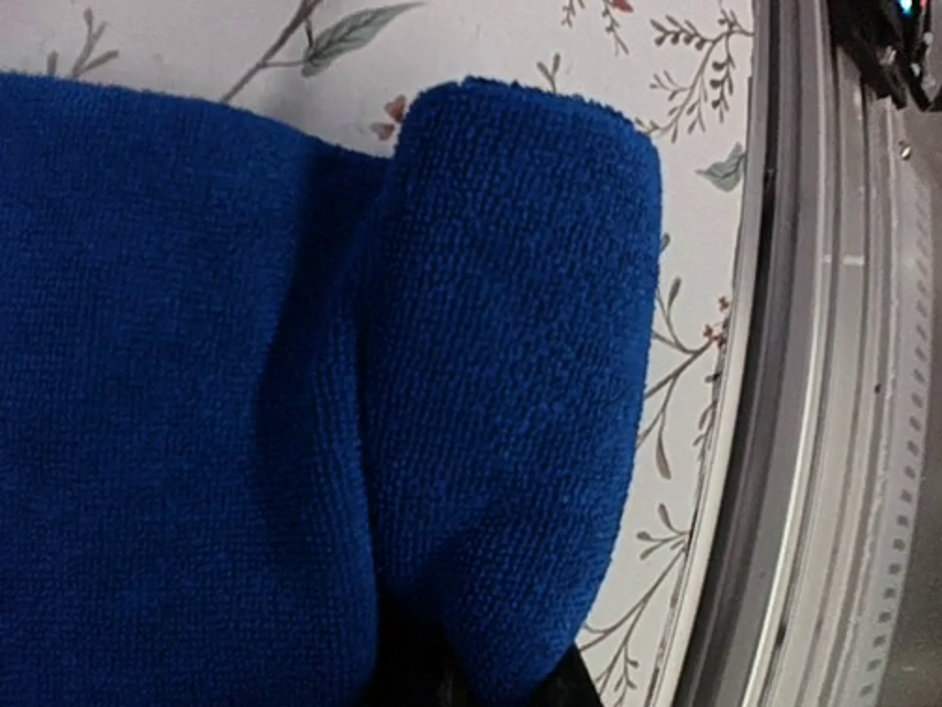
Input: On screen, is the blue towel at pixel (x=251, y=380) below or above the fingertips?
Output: Above
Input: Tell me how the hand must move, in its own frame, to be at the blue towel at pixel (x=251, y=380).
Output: 3.3 cm left; 4.7 cm up; 0.8 cm forward
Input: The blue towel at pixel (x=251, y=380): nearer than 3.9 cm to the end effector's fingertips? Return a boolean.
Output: False
